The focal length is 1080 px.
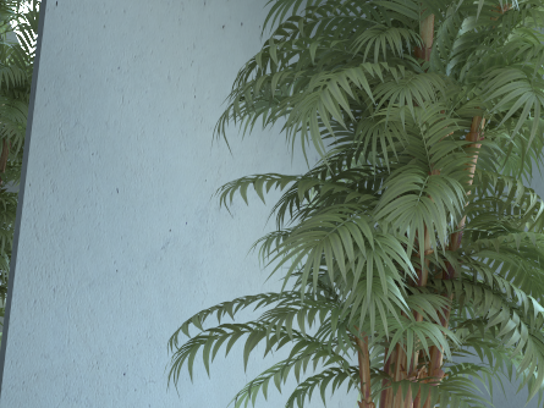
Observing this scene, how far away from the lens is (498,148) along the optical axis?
2276mm

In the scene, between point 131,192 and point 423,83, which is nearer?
point 423,83

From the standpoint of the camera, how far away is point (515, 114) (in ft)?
8.09

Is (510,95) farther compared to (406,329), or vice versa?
(406,329)

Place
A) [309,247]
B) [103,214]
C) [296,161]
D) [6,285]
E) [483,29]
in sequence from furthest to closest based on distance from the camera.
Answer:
[296,161], [103,214], [6,285], [483,29], [309,247]

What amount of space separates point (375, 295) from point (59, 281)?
1284 millimetres

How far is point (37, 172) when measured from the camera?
2.86 m

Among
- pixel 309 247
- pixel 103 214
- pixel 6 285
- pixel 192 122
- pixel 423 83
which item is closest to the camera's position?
pixel 309 247

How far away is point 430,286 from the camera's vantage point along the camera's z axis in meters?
2.18

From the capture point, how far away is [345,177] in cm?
234

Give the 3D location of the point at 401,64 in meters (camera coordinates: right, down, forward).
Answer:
(0.25, -0.27, 2.21)

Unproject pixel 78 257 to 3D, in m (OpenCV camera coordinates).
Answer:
(-0.53, 0.14, 2.94)

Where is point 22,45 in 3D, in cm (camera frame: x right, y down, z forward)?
(-66, -42, 286)

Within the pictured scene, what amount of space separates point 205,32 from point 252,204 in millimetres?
536

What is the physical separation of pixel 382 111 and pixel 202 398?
1.37 meters

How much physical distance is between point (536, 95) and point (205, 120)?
4.84ft

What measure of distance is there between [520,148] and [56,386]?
1348 mm

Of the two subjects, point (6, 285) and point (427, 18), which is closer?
point (427, 18)

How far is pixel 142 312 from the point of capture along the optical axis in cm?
308

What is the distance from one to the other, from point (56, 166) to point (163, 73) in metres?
0.45

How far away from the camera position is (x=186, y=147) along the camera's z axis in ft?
10.5

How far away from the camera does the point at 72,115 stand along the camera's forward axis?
2939mm

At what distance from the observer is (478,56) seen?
2.10m
